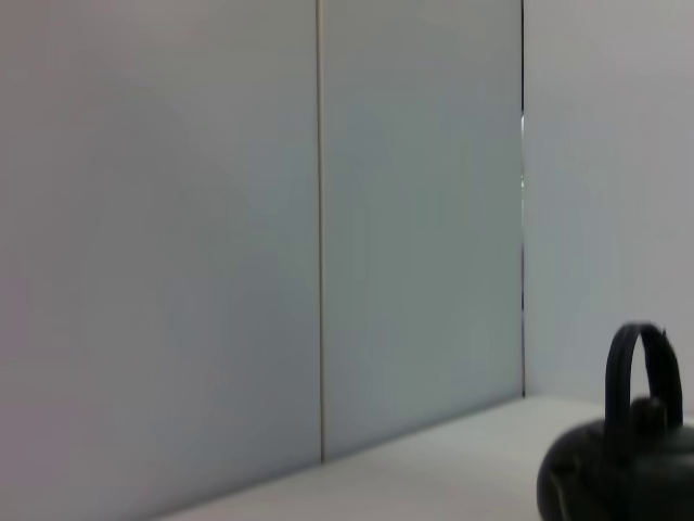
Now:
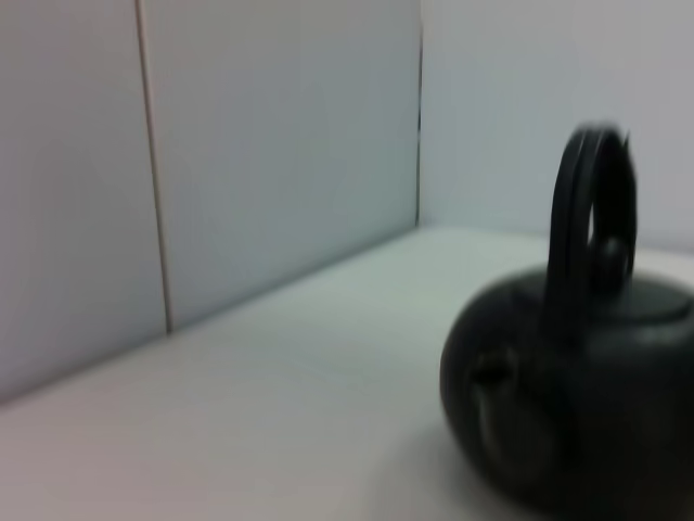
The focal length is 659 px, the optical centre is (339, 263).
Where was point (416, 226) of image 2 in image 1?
[524, 394]
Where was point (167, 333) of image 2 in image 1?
[321, 462]
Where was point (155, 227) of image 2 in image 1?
[321, 379]
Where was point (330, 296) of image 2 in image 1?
[449, 446]
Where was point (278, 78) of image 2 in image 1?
[411, 273]
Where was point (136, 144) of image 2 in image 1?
[314, 319]
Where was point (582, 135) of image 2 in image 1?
[625, 329]
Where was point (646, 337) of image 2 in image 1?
[675, 462]
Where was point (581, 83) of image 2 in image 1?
[663, 279]
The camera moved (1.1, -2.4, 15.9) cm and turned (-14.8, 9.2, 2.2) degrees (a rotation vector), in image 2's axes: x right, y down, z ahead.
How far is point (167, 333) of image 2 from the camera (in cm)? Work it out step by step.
Match in image 1: (321, 462)
Lens distortion: small
Without the rotation = (321, 462) rotated by (14.8, -9.2, -2.2) degrees = (221, 290)
Disparity in x = 221 − 167 = 54 px
Pixels from centre = 221 − 339 = -118 px
Depth = (focal length × move right − pixels from centre × move ahead) ÷ disparity = (659 × 1.1 − (-118) × 15.9) ÷ 54 = (724.9 − (-1876.2)) ÷ 54 = 2601.1 ÷ 54 = 48.2 cm
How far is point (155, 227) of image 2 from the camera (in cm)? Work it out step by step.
Match in image 1: (321, 379)
Lens distortion: small
Without the rotation = (321, 379) rotated by (14.8, -9.2, -2.2) degrees = (215, 210)
Disparity in x = 215 − 155 = 60 px
Pixels from centre = 215 − 339 = -124 px
Depth = (focal length × move right − pixels from centre × move ahead) ÷ disparity = (659 × 1.1 − (-124) × 15.9) ÷ 60 = (724.9 − (-1971.6)) ÷ 60 = 2696.5 ÷ 60 = 44.9 cm
